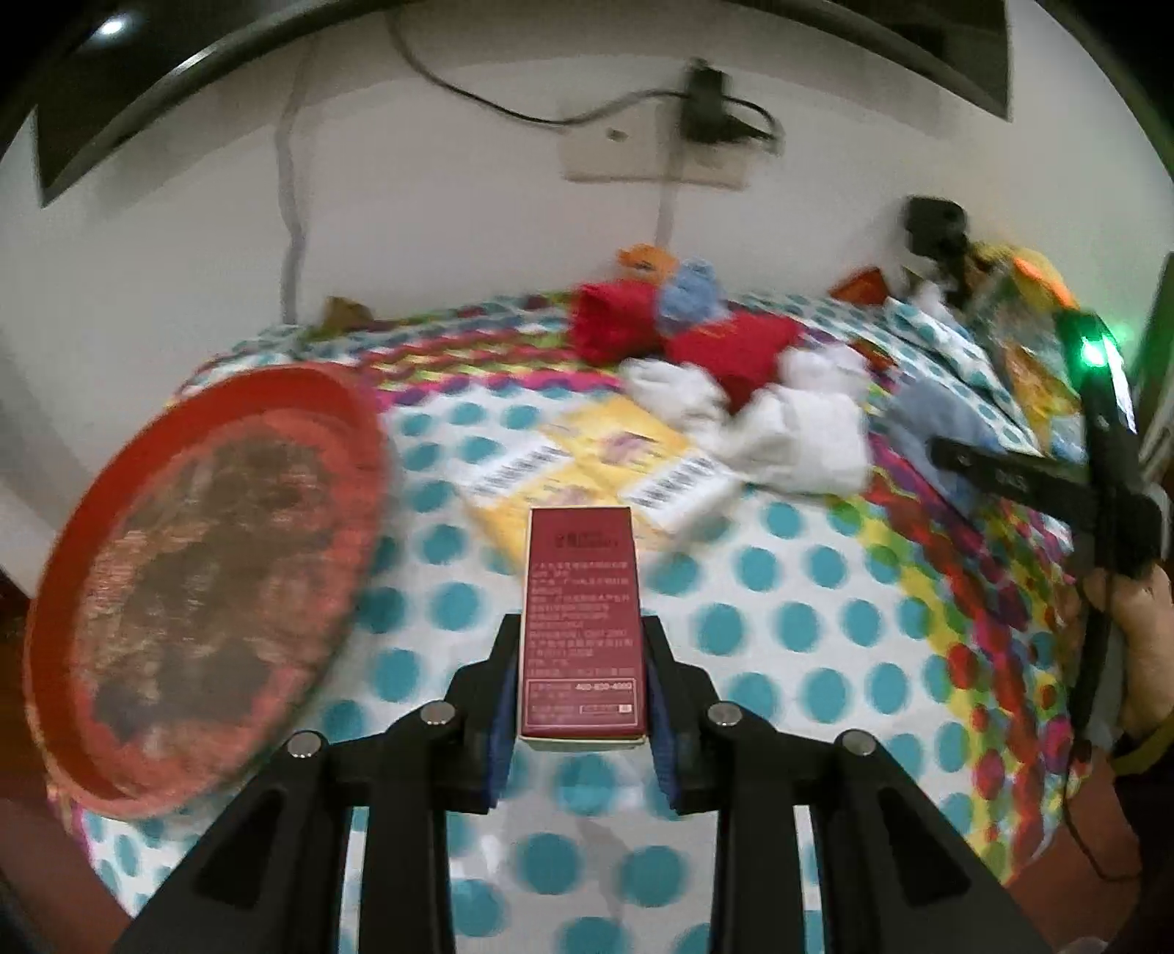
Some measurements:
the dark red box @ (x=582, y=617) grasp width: 3 cm
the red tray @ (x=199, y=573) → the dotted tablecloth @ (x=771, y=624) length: 31 cm
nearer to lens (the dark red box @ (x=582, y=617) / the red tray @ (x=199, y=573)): the dark red box
